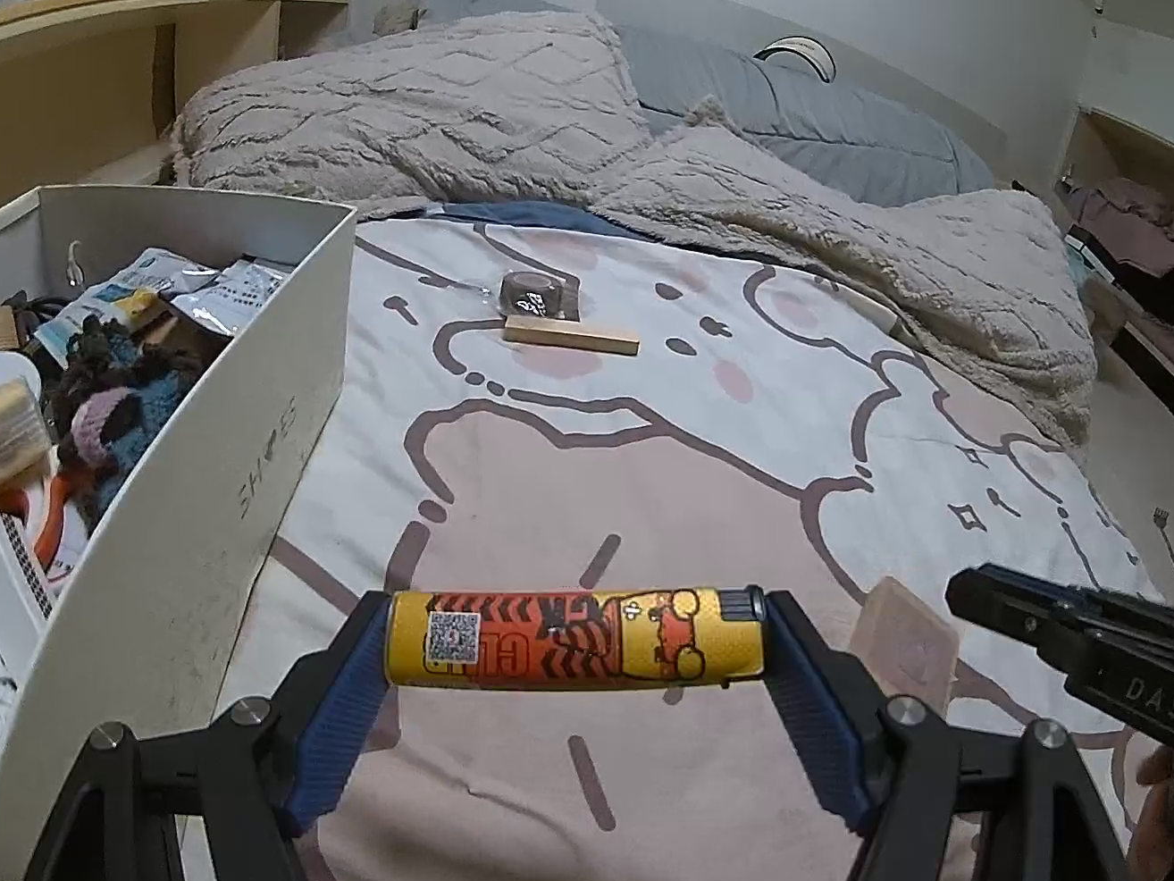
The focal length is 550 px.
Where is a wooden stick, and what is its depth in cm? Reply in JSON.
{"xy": [574, 336], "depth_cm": 38.7}
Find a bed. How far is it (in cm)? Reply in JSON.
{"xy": [666, 416], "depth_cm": 34.4}
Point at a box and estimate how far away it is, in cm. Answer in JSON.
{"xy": [222, 416], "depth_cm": 14.9}
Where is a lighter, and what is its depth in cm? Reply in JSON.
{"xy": [578, 638], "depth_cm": 10.2}
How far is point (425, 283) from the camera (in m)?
0.42
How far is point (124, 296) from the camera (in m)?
0.19
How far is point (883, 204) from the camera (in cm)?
79.7
